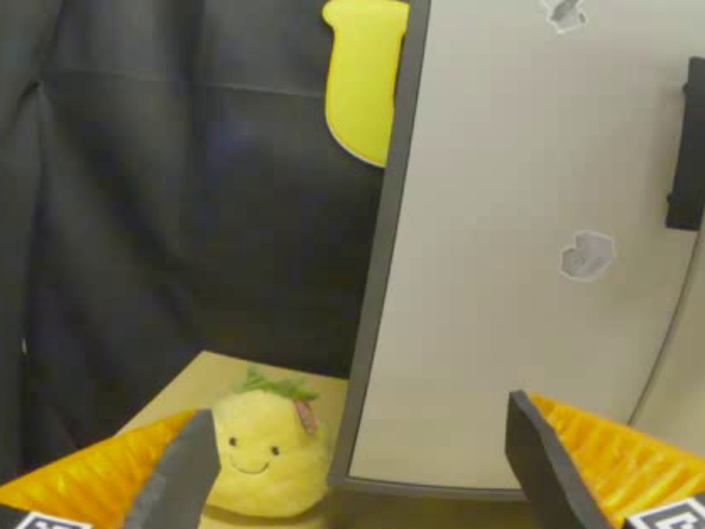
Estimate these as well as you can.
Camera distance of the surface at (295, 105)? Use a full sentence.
The surface at (295, 105) sits 38.5 in from the camera.
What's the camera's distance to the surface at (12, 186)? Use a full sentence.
Measured from the camera, the surface at (12, 186) is 35.3 in away.
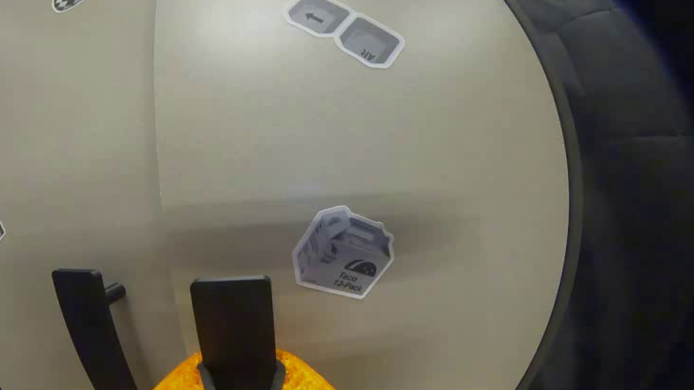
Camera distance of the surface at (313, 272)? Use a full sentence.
The surface at (313, 272) sits 5.4 in from the camera.
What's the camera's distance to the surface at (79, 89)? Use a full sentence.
Measured from the camera, the surface at (79, 89) is 4.6 in away.
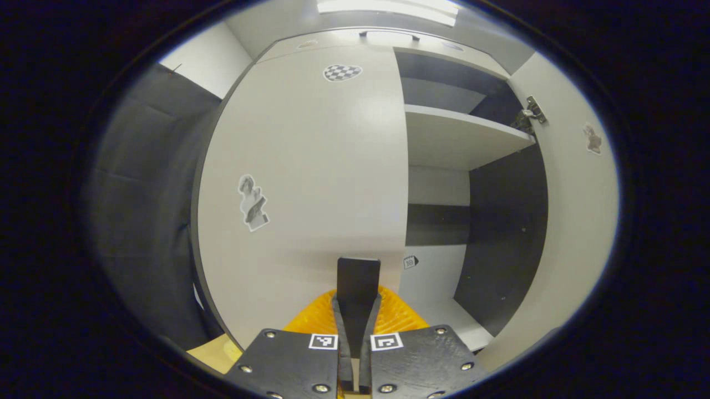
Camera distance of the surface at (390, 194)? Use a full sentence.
The surface at (390, 194) sits 6.7 in from the camera.
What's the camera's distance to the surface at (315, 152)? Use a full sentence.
Measured from the camera, the surface at (315, 152) is 6.9 in away.
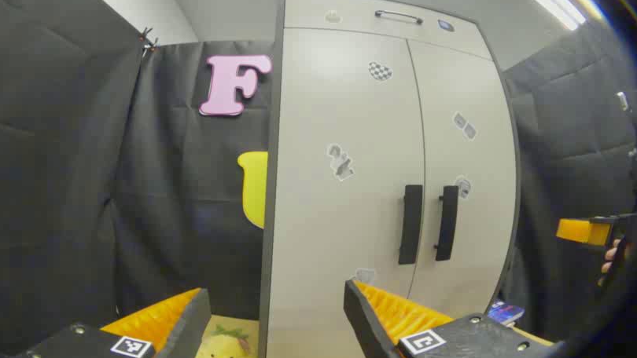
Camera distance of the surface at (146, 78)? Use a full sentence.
The surface at (146, 78) sits 35.5 in from the camera.
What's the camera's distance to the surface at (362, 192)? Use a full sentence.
Measured from the camera, the surface at (362, 192) is 17.5 in away.
